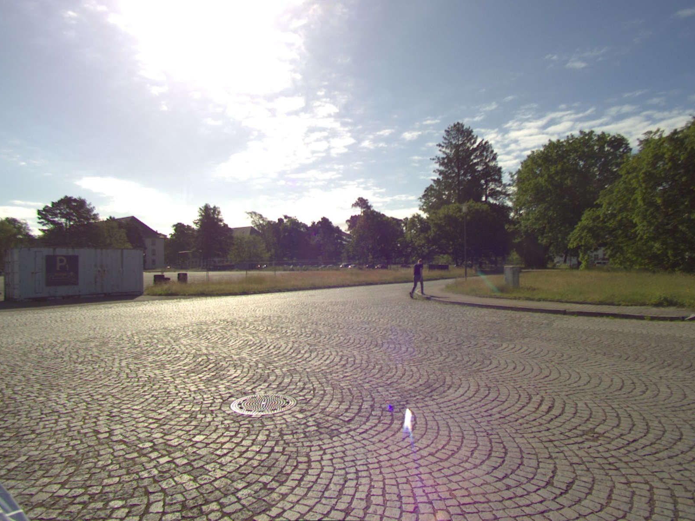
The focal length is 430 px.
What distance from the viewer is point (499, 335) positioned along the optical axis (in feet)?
29.7

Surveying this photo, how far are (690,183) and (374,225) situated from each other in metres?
56.9

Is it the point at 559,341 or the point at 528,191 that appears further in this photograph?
the point at 528,191

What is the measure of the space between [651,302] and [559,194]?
4898 centimetres

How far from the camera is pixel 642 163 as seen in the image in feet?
104

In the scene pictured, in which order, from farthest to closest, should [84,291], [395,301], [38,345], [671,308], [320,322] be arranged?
[84,291], [395,301], [671,308], [320,322], [38,345]

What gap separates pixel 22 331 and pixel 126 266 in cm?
1431

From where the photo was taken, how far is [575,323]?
10.9 metres

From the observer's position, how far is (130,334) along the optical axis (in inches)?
375

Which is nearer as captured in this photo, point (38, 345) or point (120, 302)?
point (38, 345)

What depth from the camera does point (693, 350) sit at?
7.29 metres

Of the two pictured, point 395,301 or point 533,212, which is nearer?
point 395,301

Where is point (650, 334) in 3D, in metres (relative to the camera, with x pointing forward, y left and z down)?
(8.92, -5.97, 1.42)

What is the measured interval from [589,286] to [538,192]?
4234 centimetres

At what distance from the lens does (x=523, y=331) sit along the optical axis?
972cm

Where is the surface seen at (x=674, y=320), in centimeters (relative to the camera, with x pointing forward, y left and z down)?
(1122, -807, 144)

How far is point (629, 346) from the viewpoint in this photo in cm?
755

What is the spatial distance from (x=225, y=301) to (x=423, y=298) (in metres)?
9.27

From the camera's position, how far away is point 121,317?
12805mm

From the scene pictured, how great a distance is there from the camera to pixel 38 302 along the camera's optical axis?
19.5 metres

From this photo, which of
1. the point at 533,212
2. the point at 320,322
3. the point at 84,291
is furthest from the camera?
the point at 533,212

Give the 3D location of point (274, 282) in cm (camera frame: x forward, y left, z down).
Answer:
(3075, 523, 156)

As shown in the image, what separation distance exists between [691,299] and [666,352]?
24.3 ft
